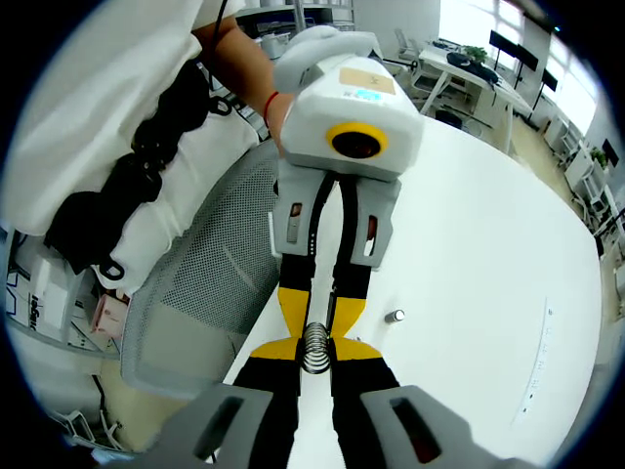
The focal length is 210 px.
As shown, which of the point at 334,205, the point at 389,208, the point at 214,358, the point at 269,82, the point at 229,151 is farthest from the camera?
the point at 334,205

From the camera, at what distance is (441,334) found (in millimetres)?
263

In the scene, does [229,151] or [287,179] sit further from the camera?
[229,151]

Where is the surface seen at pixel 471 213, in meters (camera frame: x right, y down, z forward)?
(0.336, -0.062, 0.351)

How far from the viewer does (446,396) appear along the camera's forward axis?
21.2cm

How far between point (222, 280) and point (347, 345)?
0.265 metres

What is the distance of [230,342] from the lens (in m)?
0.312

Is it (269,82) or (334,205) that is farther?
(334,205)

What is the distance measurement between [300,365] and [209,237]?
253 millimetres

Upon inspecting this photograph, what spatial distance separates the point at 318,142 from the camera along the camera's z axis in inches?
3.70

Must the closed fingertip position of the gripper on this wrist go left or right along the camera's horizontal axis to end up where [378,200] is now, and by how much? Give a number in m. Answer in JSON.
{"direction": "right", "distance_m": 0.039}

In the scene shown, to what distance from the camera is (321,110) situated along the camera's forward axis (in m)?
0.073

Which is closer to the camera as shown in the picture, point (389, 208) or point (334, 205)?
point (389, 208)

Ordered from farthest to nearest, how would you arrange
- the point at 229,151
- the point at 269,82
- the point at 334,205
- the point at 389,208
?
1. the point at 334,205
2. the point at 229,151
3. the point at 269,82
4. the point at 389,208

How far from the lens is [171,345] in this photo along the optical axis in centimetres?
22.4

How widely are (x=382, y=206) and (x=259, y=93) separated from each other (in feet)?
0.590

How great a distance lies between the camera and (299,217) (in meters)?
0.137

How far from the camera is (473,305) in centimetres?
27.2

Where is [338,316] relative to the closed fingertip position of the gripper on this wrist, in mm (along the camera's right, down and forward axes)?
(11, -10, 11)

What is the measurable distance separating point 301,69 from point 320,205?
91 millimetres

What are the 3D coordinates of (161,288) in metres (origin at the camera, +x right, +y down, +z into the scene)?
(-0.220, 0.066, 0.227)

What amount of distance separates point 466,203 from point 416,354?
1.084ft

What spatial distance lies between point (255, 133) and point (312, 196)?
242 millimetres

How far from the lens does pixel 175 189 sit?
165 millimetres

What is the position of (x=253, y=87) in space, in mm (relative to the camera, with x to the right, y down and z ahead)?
(-71, -175, 177)

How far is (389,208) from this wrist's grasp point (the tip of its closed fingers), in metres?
0.098

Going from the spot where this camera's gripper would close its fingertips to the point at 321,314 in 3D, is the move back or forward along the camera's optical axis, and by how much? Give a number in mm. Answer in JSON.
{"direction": "forward", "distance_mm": 180}
